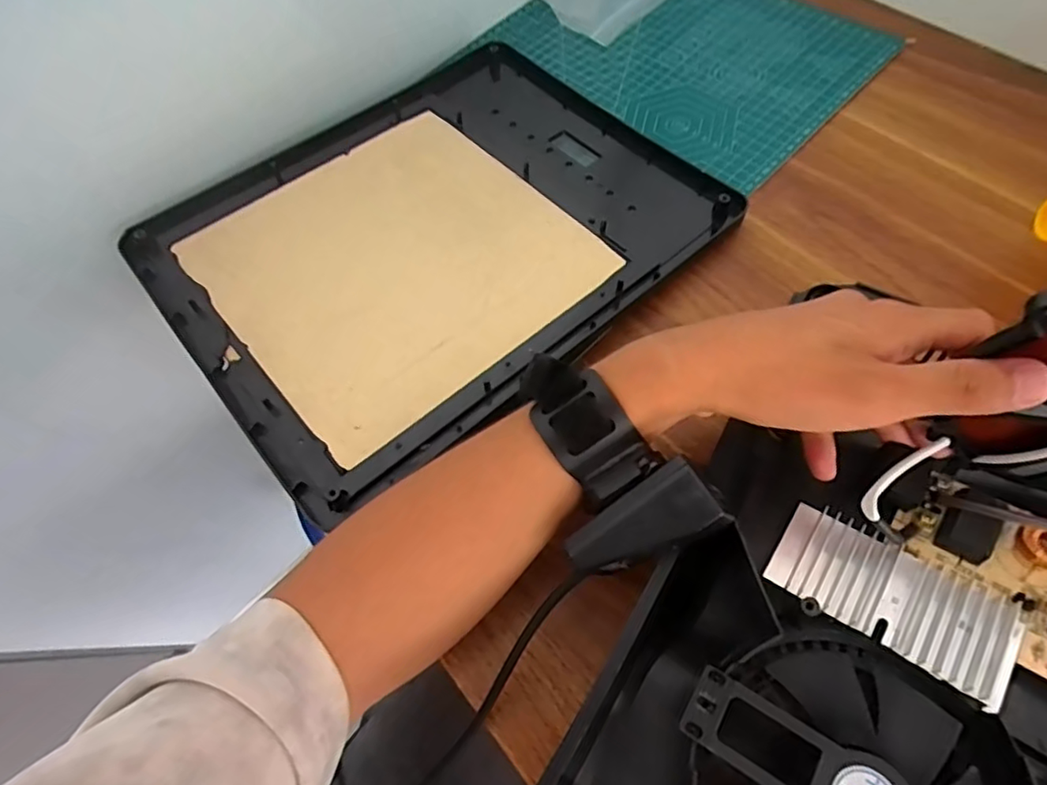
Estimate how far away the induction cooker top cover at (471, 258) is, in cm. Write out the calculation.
Endpoints: (286, 493), (741, 195)
True size ≈ 38.5 cm
Apparent size = √((741 - 286)² + (493 - 195)²) = 544 px
Focal length ≈ 580 px
Depth = focal length × true size / apparent size = 580 × 38.5 / 544 = 41.0 cm
